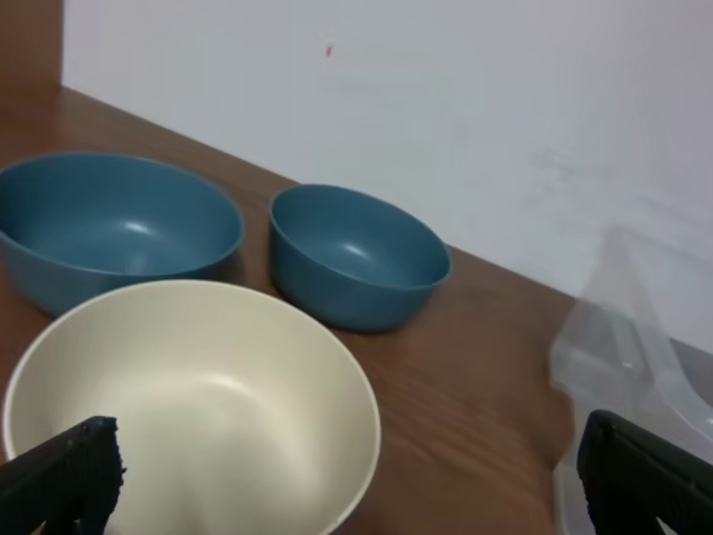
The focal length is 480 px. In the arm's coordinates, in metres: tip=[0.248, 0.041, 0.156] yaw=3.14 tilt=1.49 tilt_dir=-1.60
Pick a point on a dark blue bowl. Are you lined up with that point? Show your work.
Dark blue bowl: at (107, 222)
Going straight down, the gripper lands: below the picture
Error right in the picture ≈ -0.152 m
Error up in the picture ≈ 0.307 m
Picture right, in the arm's axes = (cos(yaw), sin(yaw)) = (cos(3.14), sin(3.14)) = (-1.000, 0.002)
Picture up, in the arm's axes = (-sin(yaw), cos(yaw)) = (-0.002, -1.000)
Move = error right × picture right + error up × picture up = -0.152 × (-1.000, 0.002) + 0.307 × (-0.002, -1.000) = (0.151, -0.307) m
New position = tip + move = (0.248, 0.041) + (0.151, -0.307) = (0.399, -0.266) m
Length of the move = √(0.151² + (-0.307)²) = 0.342 m
Lined up (within 0.02 m)? 0.342 ≥ 0.02, so no
